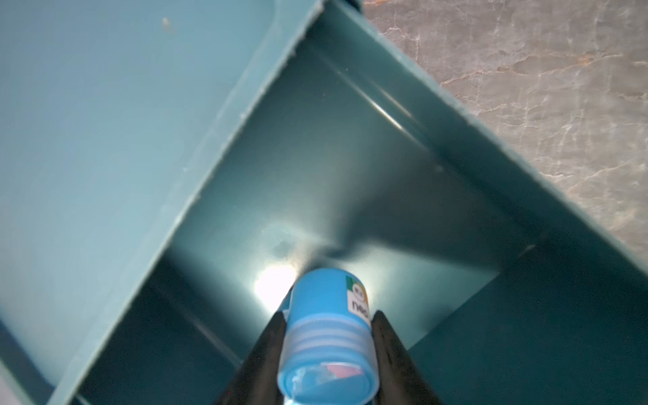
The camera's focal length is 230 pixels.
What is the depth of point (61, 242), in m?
0.085
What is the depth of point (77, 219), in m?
0.082
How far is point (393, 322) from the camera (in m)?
0.130
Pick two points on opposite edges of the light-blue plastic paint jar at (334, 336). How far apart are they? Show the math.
Actual span ~ 2.9 cm
Opposite edges: (285, 336), (372, 336)
Span in pixels = 372 - 285 = 87 px
